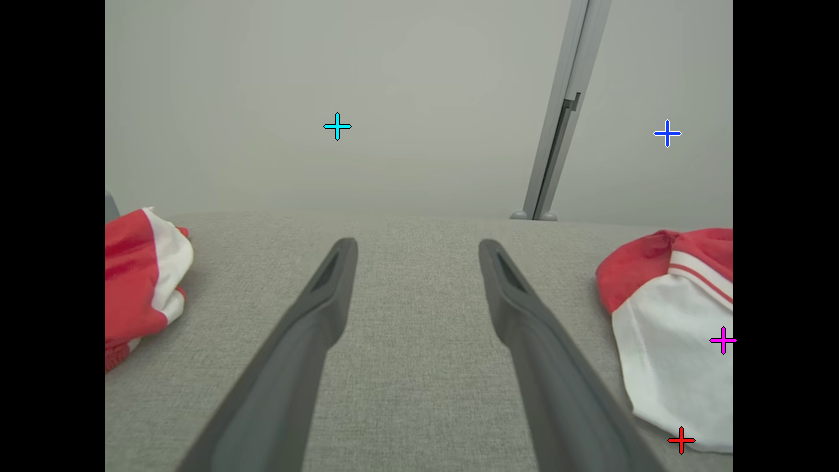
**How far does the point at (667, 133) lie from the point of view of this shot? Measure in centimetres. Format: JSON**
{"answer_cm": 63.3}

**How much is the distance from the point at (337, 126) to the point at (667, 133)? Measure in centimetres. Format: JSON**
{"answer_cm": 68.1}

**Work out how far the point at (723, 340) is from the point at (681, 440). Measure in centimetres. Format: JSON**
{"answer_cm": 6.2}

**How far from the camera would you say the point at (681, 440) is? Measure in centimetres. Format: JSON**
{"answer_cm": 17.7}

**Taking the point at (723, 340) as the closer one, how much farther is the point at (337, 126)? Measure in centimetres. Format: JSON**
{"answer_cm": 47.4}

